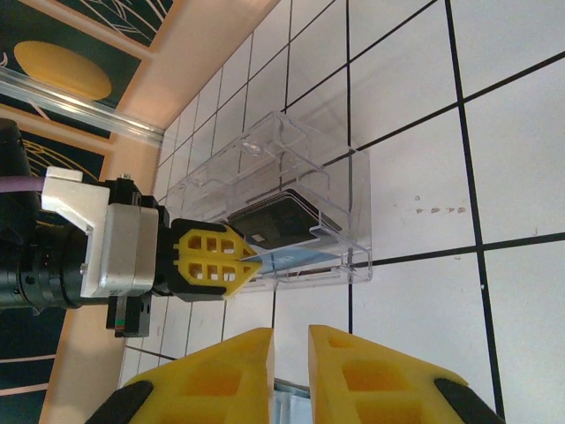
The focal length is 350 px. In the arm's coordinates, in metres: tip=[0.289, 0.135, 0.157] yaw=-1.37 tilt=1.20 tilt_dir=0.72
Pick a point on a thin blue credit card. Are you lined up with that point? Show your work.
Thin blue credit card: at (305, 256)
Spot straight below the gripper: (519, 364)
Offset right in the picture ≈ -0.117 m
Offset up in the picture ≈ 0.086 m
Picture right, in the arm's axes = (cos(yaw), sin(yaw)) = (cos(-1.37), sin(-1.37)) = (0.199, -0.980)
Picture up, in the arm's axes = (-sin(yaw), cos(yaw)) = (0.980, 0.199)
Move = offset right * picture right + offset up * picture up = -0.117 * (0.199, -0.980) + 0.086 * (0.980, 0.199) = (0.061, 0.132) m
Target = tip + move = (0.289, 0.135) + (0.061, 0.132) = (0.350, 0.267) m
Length of the move = sqrt(0.061^2 + 0.132^2) = 0.145 m
Lined up (within 0.02 m)? 0.145 >= 0.02, so no
